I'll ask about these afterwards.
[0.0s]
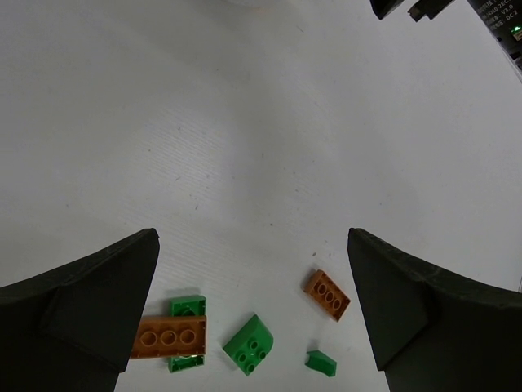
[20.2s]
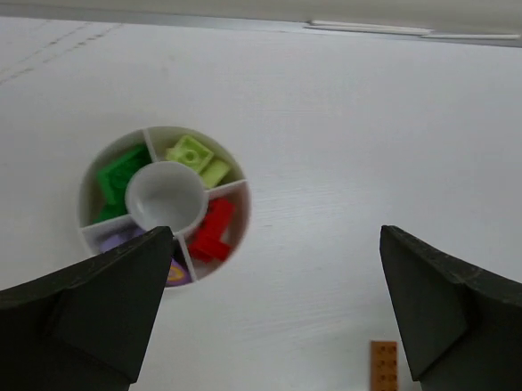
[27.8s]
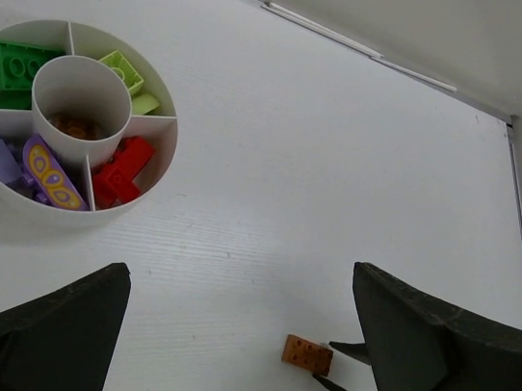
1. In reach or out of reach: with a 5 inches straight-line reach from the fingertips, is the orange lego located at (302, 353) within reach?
No.
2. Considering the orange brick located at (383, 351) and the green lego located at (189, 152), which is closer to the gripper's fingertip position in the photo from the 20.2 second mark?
The green lego.
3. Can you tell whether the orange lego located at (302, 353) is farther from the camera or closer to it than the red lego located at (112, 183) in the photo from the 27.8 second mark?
Farther.
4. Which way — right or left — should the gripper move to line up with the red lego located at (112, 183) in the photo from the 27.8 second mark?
Left.
